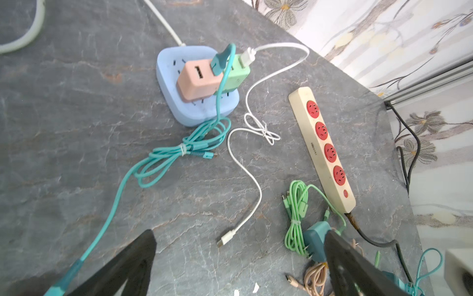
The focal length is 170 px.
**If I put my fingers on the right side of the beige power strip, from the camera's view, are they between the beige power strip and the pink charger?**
no

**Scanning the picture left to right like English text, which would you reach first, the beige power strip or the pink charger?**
the pink charger

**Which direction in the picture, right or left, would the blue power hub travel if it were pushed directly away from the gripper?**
left

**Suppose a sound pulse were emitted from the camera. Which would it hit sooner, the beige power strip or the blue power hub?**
the blue power hub

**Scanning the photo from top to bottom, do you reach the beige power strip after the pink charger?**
yes

